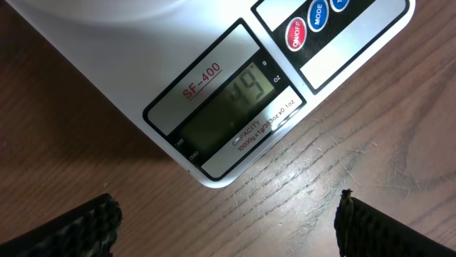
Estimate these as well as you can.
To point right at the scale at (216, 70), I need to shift 0.6 cm left and 4.8 cm up.
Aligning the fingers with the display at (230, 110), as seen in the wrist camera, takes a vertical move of 2.8 cm up.
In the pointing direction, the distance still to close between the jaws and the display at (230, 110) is 4.1 cm.
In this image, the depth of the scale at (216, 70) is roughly 11.3 cm.
